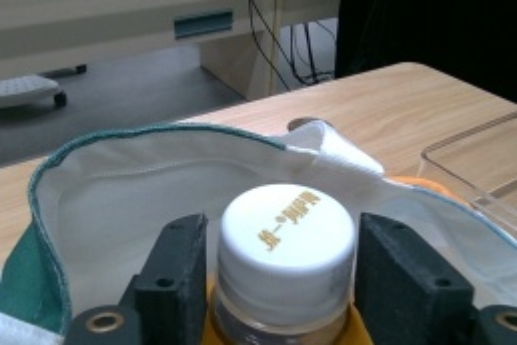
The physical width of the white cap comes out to one inch.
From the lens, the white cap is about four inches away.
